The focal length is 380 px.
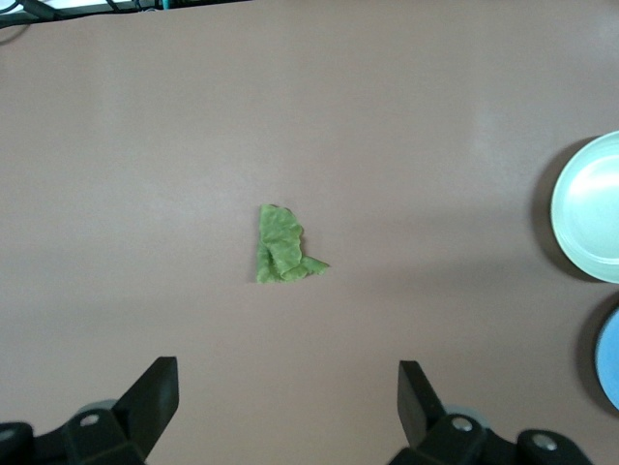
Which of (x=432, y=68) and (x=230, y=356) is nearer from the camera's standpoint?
(x=432, y=68)

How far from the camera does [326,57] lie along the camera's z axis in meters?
0.505

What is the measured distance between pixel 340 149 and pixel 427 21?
0.671 ft

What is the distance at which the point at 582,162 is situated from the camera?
489 mm

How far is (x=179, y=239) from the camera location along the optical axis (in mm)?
529

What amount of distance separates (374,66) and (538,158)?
0.830 ft

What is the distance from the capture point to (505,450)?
10.0 cm

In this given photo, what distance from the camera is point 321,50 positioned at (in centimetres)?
50.5

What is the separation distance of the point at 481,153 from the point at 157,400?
1.635 ft

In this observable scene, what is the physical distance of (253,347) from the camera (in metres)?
0.534

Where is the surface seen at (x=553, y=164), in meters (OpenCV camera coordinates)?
(0.325, -0.098, 0.502)

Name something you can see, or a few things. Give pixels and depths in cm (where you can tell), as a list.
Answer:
- lettuce (281,246): 50.6 cm
- blue plate (609,360)
- mint plate (590,208): 49.8 cm

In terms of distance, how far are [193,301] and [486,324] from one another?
413 mm

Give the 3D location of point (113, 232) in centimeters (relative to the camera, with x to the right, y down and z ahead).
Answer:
(-28.4, -0.7, 53.2)

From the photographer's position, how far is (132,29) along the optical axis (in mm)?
513

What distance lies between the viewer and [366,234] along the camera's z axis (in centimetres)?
51.8
